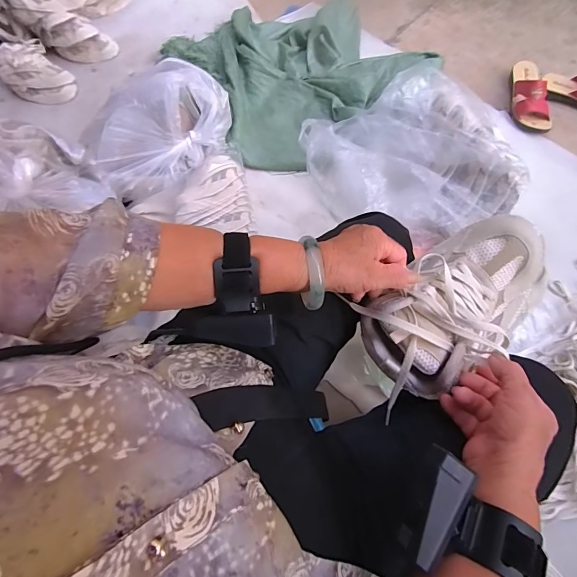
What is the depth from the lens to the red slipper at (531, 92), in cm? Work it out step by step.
Edge pixels: (525, 60), (533, 132)
Physical size parallel to the image plane ~ 19.0 cm
Size in the image = sqrt((533 - 525)**2 + (132 - 60)**2) = 72 px
Focal length ~ 370 px
Distance = focal length * physical size / size in the image = 370 * 19.0 / 72 = 97.6 cm
